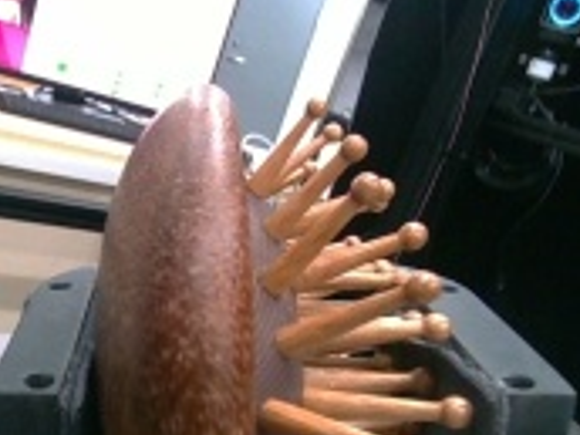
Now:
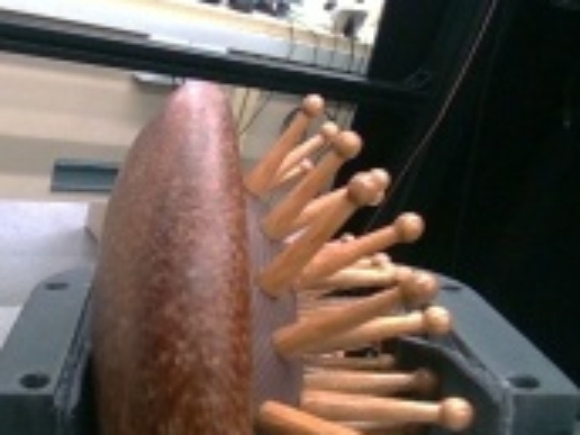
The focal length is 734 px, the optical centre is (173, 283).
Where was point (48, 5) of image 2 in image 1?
[30, 160]
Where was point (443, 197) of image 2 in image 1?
hidden
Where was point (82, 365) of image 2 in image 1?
on the gripper
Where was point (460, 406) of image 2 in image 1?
on the gripper
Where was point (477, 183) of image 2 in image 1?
hidden
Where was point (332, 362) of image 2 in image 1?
moved
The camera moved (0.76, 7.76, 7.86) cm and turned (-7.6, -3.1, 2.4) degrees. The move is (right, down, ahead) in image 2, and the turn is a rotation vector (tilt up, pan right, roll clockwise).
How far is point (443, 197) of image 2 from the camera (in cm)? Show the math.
Same point in image 1: hidden, so can't triangulate
Estimated depth ≈ 134.9 cm
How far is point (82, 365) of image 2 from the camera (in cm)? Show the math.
Same point in image 1: it moves with the camera, so can't triangulate
Estimated depth ≈ 8.9 cm
